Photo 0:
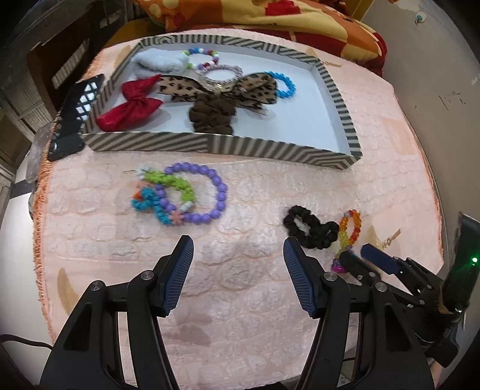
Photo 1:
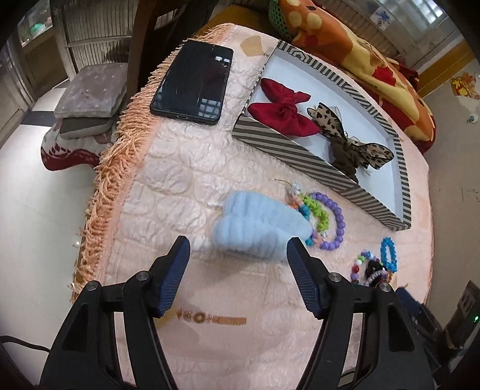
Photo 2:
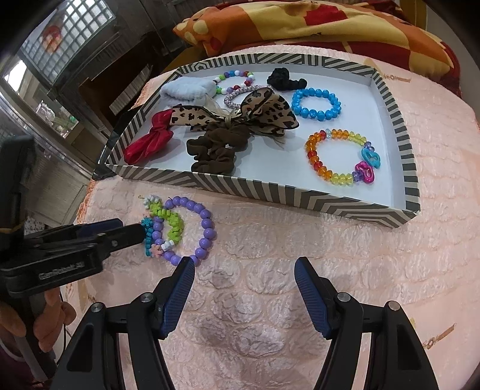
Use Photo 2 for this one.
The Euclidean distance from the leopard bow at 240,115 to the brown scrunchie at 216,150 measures 1.7 in.
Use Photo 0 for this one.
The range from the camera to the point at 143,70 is 7.5 in.
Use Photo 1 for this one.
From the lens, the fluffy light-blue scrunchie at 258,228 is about 5.2 in away.
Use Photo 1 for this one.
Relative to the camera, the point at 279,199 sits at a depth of 7.1 in.
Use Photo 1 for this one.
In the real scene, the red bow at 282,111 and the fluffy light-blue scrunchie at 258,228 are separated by 5.4 in, point to point.
